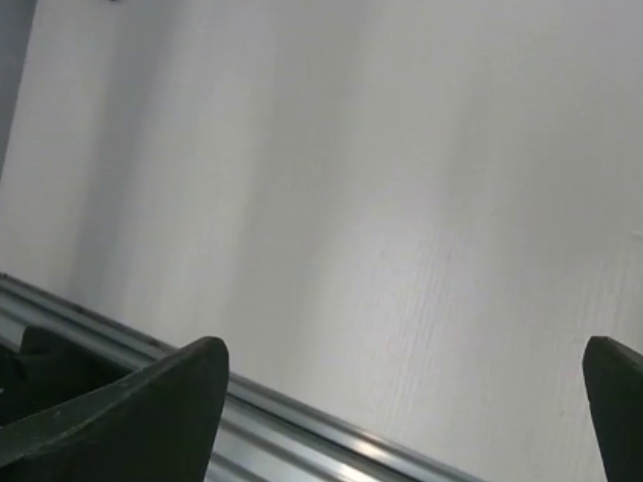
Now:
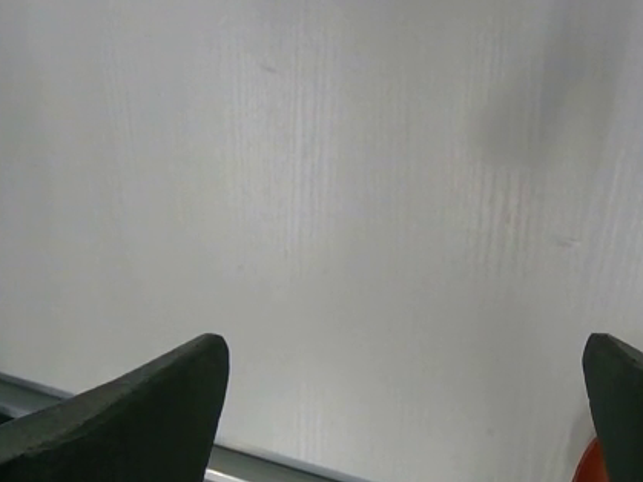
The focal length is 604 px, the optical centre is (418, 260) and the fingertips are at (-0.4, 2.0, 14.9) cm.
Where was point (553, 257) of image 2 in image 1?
[629, 248]
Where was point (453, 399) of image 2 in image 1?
[532, 378]
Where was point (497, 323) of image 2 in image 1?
[580, 305]
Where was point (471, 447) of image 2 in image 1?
[542, 429]
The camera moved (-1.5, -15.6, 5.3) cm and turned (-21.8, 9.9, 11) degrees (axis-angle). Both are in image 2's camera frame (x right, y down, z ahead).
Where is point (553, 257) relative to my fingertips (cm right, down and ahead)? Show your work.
Match in image 1: (629, 248)
Lens distortion: small
Without the rotation = (629, 248) rotated by (21.8, -9.9, -11) degrees = (502, -22)
Parallax in y = -22 - 257 = -279 px
Pixels from centre = -22 - 260 = -282 px
Depth = (focal length * move down - pixels from centre * move ahead) / parallax = (604 * (-15.6) - (-282) * 5.3) / (-279) = (-9422.4 - (-1494.6)) / (-279) = -7927.8 / (-279) = 28.4 cm
Right of the camera = (x - centre x) * depth / focal length = (553 - 418) * 28.4 / 604 = 6.3 cm
Down from the camera = (y - centre y) * depth / focal length = (257 - 260) * 28.4 / 604 = -0.1 cm
From the fingertips = (right, down, depth) - fingertips = (6.3, -0.1, 28.4) - (-0.4, 2.0, 14.9) = (6.7, -2.1, 13.5) cm
Between the fingers? no
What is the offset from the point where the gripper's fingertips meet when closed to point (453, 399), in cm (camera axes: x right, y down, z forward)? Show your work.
Match in image 1: (532, 378)
Lens distortion: small
Without the rotation = (532, 378) rotated by (21.8, -9.9, -11) degrees = (424, 132)
Parallax in y = 132 - 399 = -267 px
Pixels from centre = 132 - 260 = -128 px
Depth = (focal length * move down - pixels from centre * move ahead) / parallax = (604 * (-15.6) - (-128) * 5.3) / (-267) = (-9422.4 - (-678.4)) / (-267) = -8744 / (-267) = 32.7 cm
Right of the camera = (x - centre x) * depth / focal length = (453 - 418) * 32.7 / 604 = 1.9 cm
Down from the camera = (y - centre y) * depth / focal length = (399 - 260) * 32.7 / 604 = 7.5 cm
From the fingertips = (right, down, depth) - fingertips = (1.9, 7.5, 32.7) - (-0.4, 2.0, 14.9) = (2.3, 5.5, 17.8) cm
Between the fingers? no
